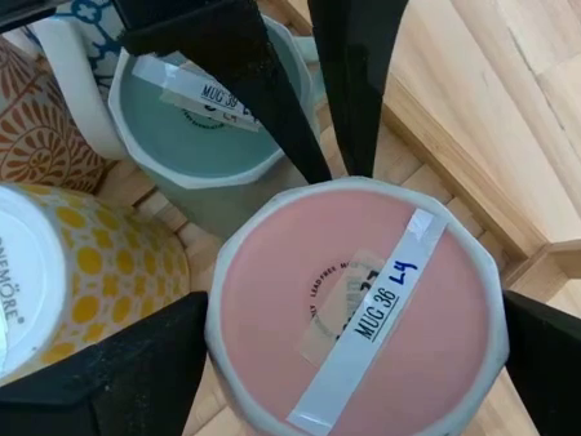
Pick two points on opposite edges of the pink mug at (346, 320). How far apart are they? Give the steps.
Actual size ≈ 6.8 cm
Edge pixels: (207, 322), (502, 319)
Size in pixels = √((502 − 207)² + (322 − 319)²) = 295 px
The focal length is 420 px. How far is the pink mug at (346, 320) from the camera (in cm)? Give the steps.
Distance = focal length × actual size ÷ size in pixels = 420 × 6.8 ÷ 295 = 9.7 cm
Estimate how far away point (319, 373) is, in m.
0.095
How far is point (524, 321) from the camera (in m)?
0.093
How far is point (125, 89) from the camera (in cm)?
14.8
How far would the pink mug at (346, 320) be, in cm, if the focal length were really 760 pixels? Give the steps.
Distance = focal length × actual size ÷ size in pixels = 760 × 6.8 ÷ 295 = 17.5 cm
